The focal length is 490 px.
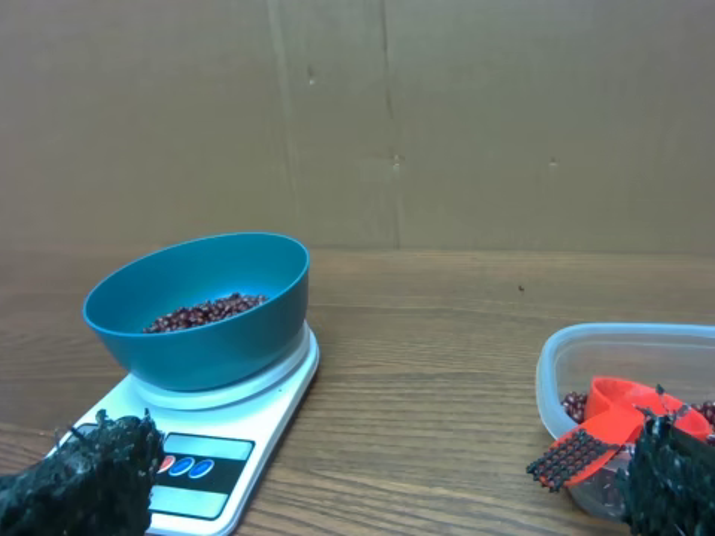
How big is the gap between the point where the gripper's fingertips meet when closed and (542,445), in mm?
268

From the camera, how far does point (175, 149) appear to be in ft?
2.32

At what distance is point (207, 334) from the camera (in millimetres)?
318

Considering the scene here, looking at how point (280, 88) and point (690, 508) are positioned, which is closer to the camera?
point (690, 508)

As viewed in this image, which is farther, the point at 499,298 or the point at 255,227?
the point at 255,227

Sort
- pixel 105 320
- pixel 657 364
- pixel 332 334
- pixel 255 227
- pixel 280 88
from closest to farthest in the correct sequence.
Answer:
pixel 657 364, pixel 105 320, pixel 332 334, pixel 280 88, pixel 255 227

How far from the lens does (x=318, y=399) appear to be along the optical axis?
395 millimetres

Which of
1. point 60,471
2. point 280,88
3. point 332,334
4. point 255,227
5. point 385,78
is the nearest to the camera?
point 60,471

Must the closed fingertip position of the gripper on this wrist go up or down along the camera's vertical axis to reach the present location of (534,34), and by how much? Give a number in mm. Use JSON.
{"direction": "up", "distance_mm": 286}

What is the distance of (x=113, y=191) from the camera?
2.538 ft

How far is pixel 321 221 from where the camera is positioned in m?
0.68

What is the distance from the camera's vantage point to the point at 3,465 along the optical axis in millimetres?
377

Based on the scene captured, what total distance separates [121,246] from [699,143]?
81.5cm

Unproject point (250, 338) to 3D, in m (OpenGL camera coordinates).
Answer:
(-0.072, -0.048, -0.339)

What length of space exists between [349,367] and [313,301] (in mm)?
138

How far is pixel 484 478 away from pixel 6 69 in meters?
0.84

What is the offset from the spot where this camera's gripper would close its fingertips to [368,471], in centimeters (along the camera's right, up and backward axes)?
(0.0, -10.1, -22.7)

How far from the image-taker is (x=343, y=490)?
311 millimetres

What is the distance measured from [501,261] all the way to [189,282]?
1.169ft

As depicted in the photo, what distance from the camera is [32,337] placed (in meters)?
0.55

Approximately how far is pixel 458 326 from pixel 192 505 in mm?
272

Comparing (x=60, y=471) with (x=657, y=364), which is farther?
(x=657, y=364)

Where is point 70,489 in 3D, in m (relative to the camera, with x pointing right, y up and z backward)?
(-0.041, -0.032, -0.073)

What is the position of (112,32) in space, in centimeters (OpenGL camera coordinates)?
(-32.1, 31.1, -66.2)

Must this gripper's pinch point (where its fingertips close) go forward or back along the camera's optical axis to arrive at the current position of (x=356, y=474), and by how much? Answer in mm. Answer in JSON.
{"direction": "forward", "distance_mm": 226}

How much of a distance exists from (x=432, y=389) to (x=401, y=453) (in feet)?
0.23

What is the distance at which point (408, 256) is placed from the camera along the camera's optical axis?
63.5 cm
